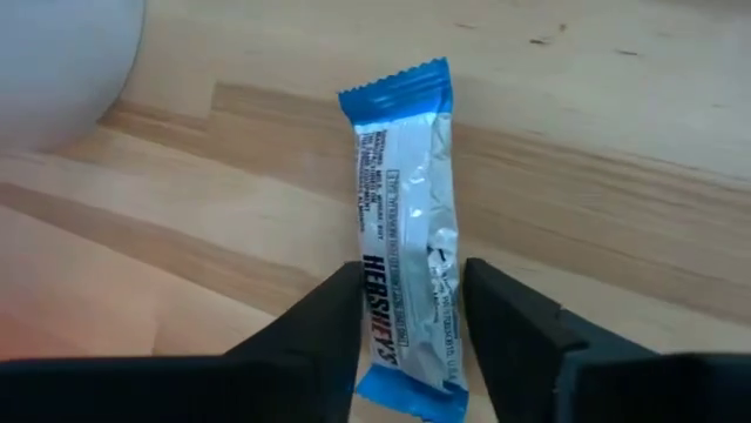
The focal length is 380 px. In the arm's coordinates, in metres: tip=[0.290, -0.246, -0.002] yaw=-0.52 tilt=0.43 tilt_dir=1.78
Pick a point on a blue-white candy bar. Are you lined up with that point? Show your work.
Blue-white candy bar: pixel (403, 235)
Spot straight below the gripper: (419, 276)
Gap right in the picture ≈ -0.001 m
Gap up in the picture ≈ 0.013 m
Picture right, in the arm's axes = (cos(yaw), sin(yaw)) = (cos(-0.52), sin(-0.52)) = (0.868, -0.497)
Picture up, in the arm's axes = (-sin(yaw), cos(yaw)) = (0.497, 0.868)
Move = gap right · picture right + gap up · picture up = -0.001 · (0.868, -0.497) + 0.013 · (0.497, 0.868) = (0.006, 0.012) m
Goal = tip + move = (0.290, -0.246) + (0.006, 0.012) = (0.296, -0.234) m
Distance to move = √(0.006² + 0.012²) = 0.013 m
Lined up (within 0.02 m)? 0.013 < 0.02, so yes
